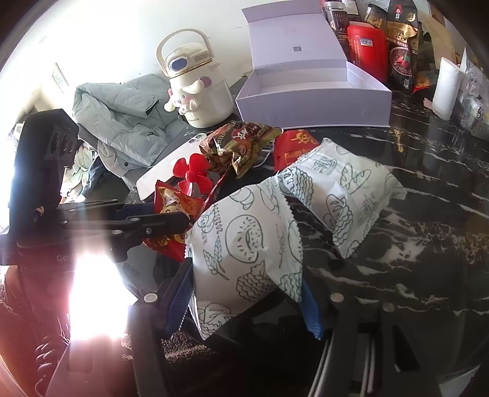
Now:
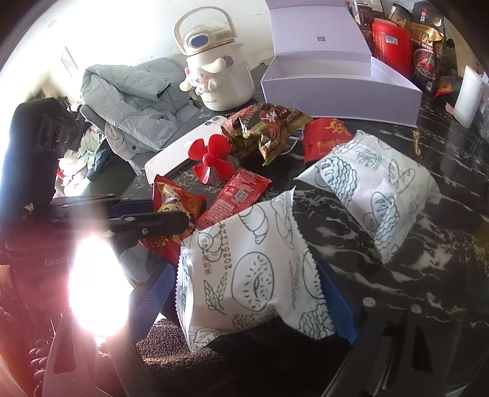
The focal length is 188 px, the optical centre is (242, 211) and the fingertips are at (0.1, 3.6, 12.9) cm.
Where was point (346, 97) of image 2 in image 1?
[316, 107]
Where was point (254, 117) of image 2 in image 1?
[226, 136]
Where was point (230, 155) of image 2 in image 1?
[209, 171]
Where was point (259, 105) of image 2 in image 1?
[232, 124]
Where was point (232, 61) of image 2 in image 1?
[210, 81]
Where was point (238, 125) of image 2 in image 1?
[213, 145]
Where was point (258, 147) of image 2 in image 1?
[231, 162]
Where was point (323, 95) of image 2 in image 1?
[294, 107]
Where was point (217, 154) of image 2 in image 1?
[197, 171]
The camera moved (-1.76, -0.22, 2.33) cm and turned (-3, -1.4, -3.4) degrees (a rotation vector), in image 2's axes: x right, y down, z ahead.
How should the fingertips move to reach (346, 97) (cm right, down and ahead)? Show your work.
Same point in image 1: (316, 107)
Lens distortion: too large to triangulate
Estimated depth ≈ 17.6 cm
Right of the camera ≈ 12.8 cm
Down from the camera ≈ -14.1 cm
From the fingertips = (right, down, depth) - fingertips = (12.8, -14.1, 17.6) - (0.1, 3.6, 12.9) = (12.7, -17.7, 4.7) cm
Would closing now pinch that exact spot? no
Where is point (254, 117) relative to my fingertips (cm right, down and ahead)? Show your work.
Same point in image 1: (226, 136)
Lens distortion: too large to triangulate
Estimated depth ≈ 15.4 cm
Right of the camera ≈ 1.0 cm
Down from the camera ≈ -8.4 cm
From the fingertips = (right, down, depth) - fingertips = (1.0, -8.4, 15.4) - (0.1, 3.6, 12.9) = (0.9, -12.0, 2.5) cm
Would closing now pinch that exact spot? no
